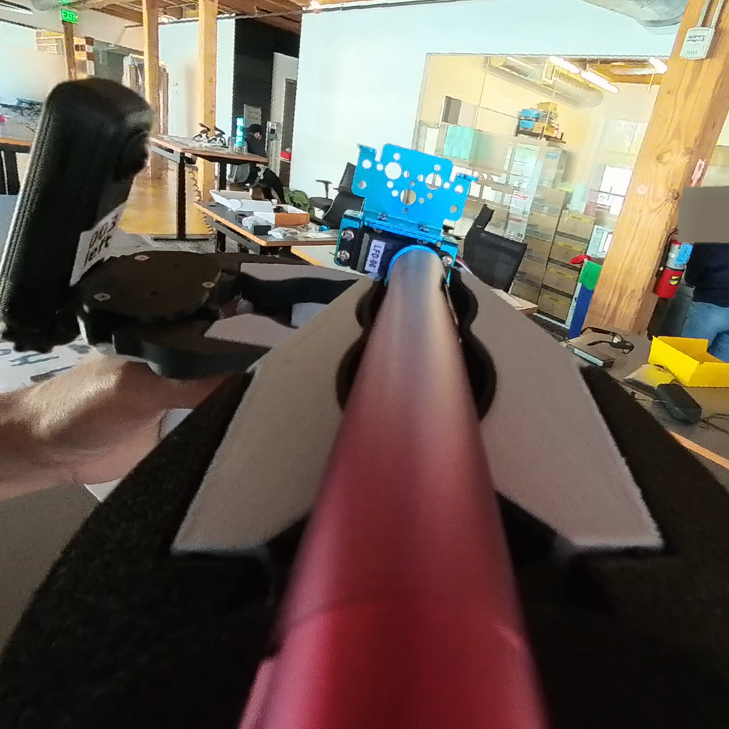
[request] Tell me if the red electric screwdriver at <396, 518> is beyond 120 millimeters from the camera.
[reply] no
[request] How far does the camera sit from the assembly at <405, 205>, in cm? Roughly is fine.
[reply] 23 centimeters
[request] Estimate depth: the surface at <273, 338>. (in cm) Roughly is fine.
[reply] 21 centimeters
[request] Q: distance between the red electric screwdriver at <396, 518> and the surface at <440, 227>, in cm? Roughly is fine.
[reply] 21 centimeters
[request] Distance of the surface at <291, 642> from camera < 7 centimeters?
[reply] yes
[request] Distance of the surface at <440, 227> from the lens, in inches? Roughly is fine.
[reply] 9 inches
